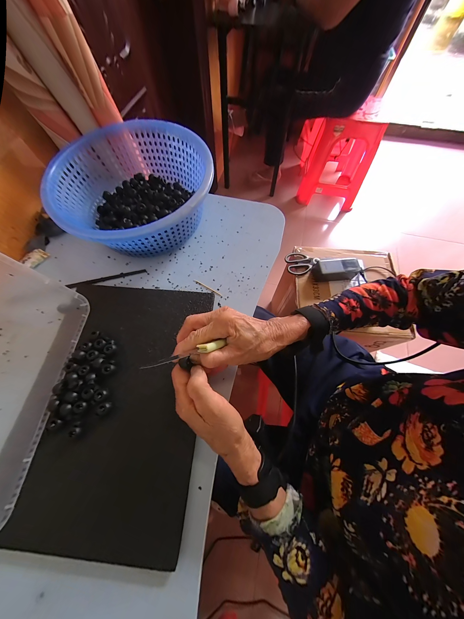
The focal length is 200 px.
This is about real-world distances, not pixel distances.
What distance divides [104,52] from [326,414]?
1.252 metres

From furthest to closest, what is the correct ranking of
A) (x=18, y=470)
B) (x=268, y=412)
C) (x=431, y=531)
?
(x=268, y=412)
(x=18, y=470)
(x=431, y=531)

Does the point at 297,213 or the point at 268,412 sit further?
the point at 297,213

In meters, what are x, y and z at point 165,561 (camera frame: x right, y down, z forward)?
(-0.071, 0.270, 0.212)

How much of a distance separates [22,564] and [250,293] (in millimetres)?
425

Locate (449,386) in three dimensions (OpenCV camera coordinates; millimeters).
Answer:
(230, 81, 209)

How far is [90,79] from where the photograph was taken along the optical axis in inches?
12.91

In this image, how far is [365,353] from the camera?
0.438m

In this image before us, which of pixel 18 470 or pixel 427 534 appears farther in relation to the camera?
pixel 18 470

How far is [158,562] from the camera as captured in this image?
0.695 ft

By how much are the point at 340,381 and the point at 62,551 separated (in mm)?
461

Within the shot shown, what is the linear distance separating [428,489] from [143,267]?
0.460 metres

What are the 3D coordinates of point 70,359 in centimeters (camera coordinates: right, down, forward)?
(-24.3, 7.5, 29.6)

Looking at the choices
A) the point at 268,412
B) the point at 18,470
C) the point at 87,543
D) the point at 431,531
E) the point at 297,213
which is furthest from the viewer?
the point at 297,213

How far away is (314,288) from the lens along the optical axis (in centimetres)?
63.7

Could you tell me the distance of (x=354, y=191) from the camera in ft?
4.507

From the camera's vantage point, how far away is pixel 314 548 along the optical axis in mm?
213

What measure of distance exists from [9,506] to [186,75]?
62.61 inches

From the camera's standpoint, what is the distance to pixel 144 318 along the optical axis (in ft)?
1.092

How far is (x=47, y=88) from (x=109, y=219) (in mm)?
218

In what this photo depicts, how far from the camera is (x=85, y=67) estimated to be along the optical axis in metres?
0.315

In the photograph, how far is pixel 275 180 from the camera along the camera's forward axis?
5.223 ft

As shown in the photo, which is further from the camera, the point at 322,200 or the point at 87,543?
the point at 322,200
